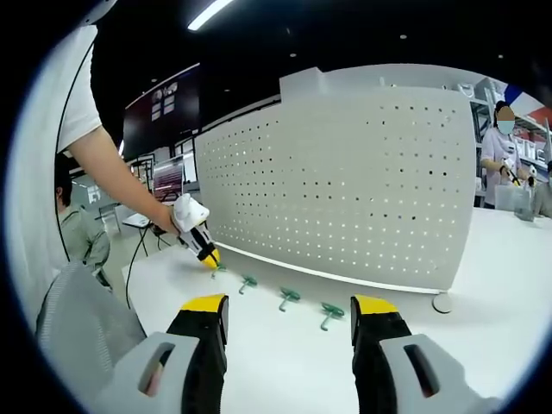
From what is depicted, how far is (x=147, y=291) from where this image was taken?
0.330 meters

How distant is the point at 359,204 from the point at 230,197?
1.100ft

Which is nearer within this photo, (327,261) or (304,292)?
(304,292)

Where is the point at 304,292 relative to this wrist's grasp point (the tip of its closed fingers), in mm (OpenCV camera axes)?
(24, 105, 210)

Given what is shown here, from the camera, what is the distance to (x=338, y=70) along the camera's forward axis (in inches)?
85.33

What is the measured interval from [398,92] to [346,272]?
352mm

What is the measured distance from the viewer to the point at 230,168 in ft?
1.491

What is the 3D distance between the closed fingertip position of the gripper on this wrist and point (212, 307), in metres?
0.068

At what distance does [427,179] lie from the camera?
0.729ft

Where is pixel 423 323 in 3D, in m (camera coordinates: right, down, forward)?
(0.227, 0.183, 0.194)

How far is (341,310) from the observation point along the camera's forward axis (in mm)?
261

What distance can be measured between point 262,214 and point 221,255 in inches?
8.18

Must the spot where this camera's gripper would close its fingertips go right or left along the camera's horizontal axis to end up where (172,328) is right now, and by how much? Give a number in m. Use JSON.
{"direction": "left", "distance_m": 0.063}

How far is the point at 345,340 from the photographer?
21.3cm

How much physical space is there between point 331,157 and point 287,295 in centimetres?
27.1

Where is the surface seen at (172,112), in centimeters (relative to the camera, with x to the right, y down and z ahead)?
(-50.3, -44.2, 60.7)

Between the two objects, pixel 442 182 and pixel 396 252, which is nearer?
pixel 442 182

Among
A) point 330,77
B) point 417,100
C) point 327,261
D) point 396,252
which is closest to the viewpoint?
point 417,100

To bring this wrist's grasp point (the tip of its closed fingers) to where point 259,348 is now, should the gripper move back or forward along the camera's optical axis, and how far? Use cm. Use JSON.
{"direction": "forward", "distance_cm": 8.5}

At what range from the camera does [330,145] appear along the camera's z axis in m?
0.298

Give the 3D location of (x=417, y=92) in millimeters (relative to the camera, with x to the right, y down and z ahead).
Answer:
(208, -189, 185)

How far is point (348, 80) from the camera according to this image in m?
2.147

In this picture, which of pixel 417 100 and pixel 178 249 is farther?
pixel 178 249

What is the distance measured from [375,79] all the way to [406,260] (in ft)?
9.263

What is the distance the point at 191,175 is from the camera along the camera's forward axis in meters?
4.882

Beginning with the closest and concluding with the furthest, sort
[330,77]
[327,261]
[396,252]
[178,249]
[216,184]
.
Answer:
[396,252] → [327,261] → [216,184] → [178,249] → [330,77]

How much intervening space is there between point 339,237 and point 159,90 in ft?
3.250
